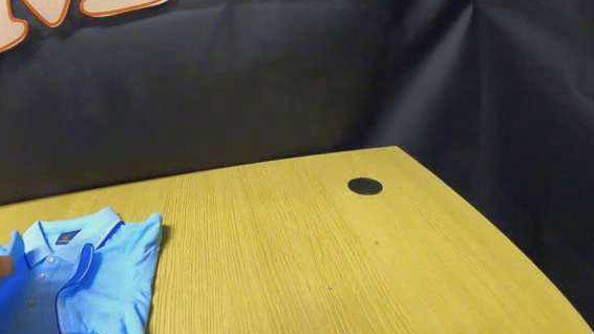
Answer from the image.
<question>Along the viewing direction, how far away is the spot at pixel (x=67, y=173)? A rough figure will do.</question>
<answer>50 centimeters</answer>
<question>Compare the spot at pixel (x=431, y=163) with the spot at pixel (x=41, y=136): which one is closer to the camera?</question>
<answer>the spot at pixel (x=41, y=136)</answer>
<question>If you measured from the camera, would the spot at pixel (x=108, y=88) or the spot at pixel (x=298, y=107) be closer?</question>
<answer>the spot at pixel (x=108, y=88)</answer>
<question>Is the gap between the camera and the spot at pixel (x=49, y=170) smaller than 28 centimeters?</question>
<answer>nope</answer>
<question>distance from the spot at pixel (x=108, y=88) to the spot at pixel (x=13, y=189)? A rough figure will do.</question>
<answer>30 centimeters</answer>
